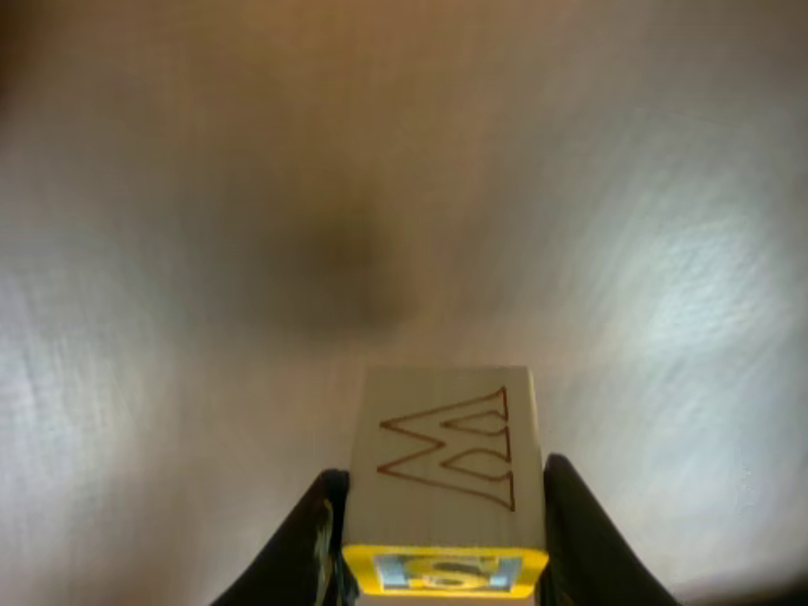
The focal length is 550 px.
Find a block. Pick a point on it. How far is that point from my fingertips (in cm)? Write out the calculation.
Where the fingertips would meet: pixel (426, 497), depth ≈ 9.5 cm
Block: pixel (443, 507), depth ≈ 7.8 cm
Ahead = object depth - fingertip depth = 7.8 - 9.5 = -1.7 cm
Right of the fingertips ≈ 0.3 cm
Down from the fingertips ≈ -0.4 cm
Distance = sqrt(ahead^2 + right^2 + down^2) = sqrt((-1.7)^2 + 0.3^2 + (-0.4)^2) = 1.8 cm
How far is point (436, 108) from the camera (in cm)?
10.4
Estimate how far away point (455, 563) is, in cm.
7.8
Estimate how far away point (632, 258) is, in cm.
12.7
